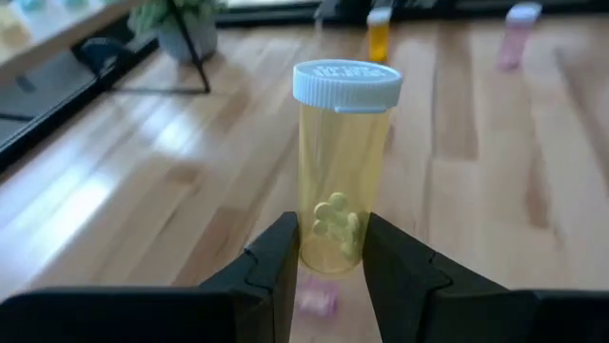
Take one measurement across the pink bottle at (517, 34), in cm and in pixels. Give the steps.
True size ≈ 2.6 cm
Endpoints: (506, 30), (528, 39)
Size in the image = √((528 − 506)² + (39 − 30)²) = 24 px
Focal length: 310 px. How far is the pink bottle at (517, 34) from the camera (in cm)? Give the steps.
Distance from the camera = focal length × true size ÷ size in the image = 310 × 2.6 ÷ 24 = 33.6 cm
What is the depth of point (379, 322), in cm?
8.6
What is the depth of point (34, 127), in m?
0.415
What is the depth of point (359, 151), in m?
0.085
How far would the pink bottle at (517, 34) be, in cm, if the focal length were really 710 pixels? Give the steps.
Distance from the camera = focal length × true size ÷ size in the image = 710 × 2.6 ÷ 24 = 76.9 cm
